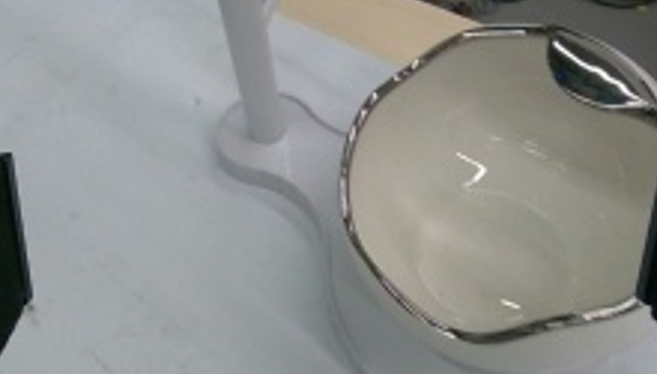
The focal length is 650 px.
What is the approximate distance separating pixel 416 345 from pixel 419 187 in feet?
0.239

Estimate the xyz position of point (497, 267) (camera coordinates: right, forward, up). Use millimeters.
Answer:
(77, 311, -37)

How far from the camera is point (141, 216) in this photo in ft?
1.162

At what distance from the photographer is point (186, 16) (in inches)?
17.81

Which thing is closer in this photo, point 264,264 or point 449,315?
point 449,315

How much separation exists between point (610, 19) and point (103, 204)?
1.313 meters

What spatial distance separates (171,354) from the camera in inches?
12.09

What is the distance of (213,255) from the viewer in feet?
1.109

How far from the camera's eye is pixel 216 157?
0.376 m

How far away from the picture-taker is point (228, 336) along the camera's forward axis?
311mm

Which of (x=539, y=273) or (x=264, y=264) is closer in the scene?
(x=539, y=273)

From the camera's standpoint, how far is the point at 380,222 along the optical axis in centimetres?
29.3

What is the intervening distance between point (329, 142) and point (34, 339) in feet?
0.603

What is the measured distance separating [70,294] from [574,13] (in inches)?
52.77

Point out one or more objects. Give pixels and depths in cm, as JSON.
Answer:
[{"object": "bowl", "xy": [497, 222], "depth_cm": 31.9}]

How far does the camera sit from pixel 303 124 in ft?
1.212

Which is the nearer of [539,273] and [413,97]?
[413,97]

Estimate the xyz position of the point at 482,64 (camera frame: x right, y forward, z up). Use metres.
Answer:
(0.064, 0.281, 0.052)
